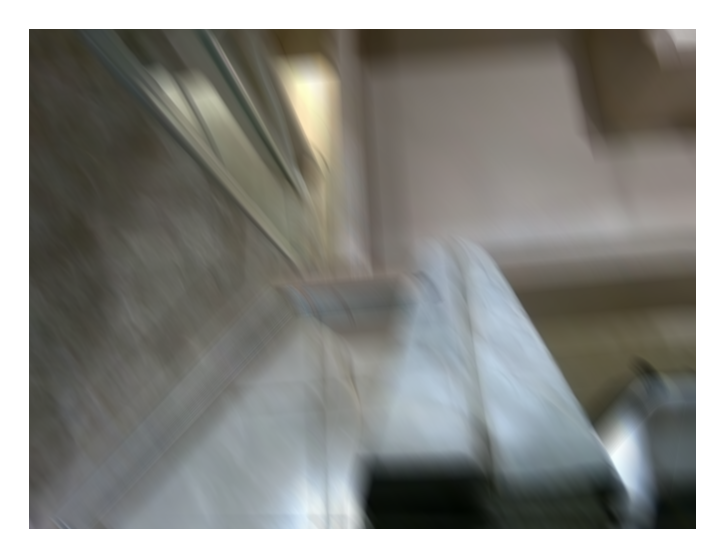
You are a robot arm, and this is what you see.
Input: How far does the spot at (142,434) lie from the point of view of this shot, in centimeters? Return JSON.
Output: {"result_cm": 66.3}
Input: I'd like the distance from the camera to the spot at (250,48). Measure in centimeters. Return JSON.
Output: {"result_cm": 49.5}
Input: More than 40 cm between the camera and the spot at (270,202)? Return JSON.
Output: {"result": true}
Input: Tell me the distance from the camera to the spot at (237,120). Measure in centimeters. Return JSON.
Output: {"result_cm": 50.8}
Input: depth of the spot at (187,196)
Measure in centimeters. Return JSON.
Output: {"result_cm": 76.3}
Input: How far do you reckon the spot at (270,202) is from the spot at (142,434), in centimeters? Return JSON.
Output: {"result_cm": 35.8}
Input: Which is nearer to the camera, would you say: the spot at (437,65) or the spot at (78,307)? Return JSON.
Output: {"result": "spot at (437,65)"}
